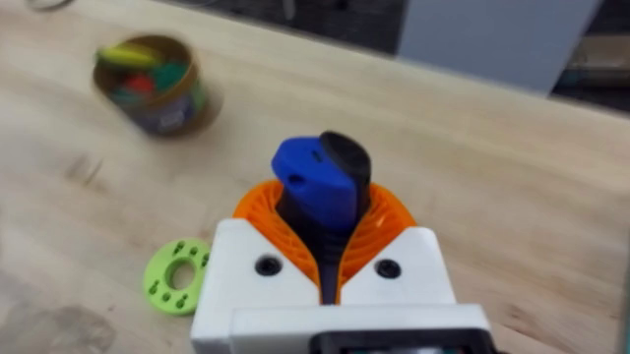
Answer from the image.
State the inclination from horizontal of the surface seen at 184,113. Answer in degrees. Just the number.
84
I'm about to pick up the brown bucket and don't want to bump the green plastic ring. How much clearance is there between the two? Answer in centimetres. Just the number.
17.1
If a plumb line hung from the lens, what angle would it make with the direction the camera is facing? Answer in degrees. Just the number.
28
